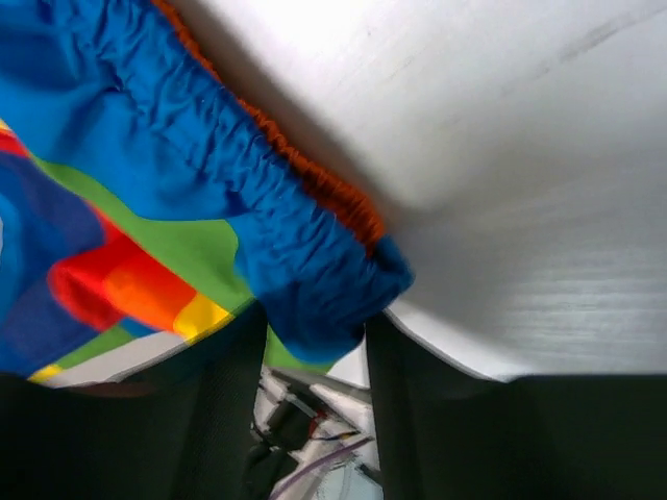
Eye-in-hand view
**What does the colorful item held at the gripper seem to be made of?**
It seems to be made of soft fabric.

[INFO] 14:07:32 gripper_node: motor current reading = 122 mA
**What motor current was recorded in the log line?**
122 mA

**Given the spot at (227,451) and the spot at (262,235), return the one closer to the camera.**
The spot at (227,451)

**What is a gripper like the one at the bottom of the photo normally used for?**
Grasping and holding objects

**Depth-wise, the spot at (167,474) or the bunched blue waistband @ (313,282): which comes first?**
The spot at (167,474)

**Which is closer: the spot at (343,328), the spot at (320,124)?**
The spot at (320,124)

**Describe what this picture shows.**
A dark two-fingered gripper is at the gathered, elastic-looking blue edge of a multicolored piece of fabric on a pale surface, with some cables and dark parts visible below.

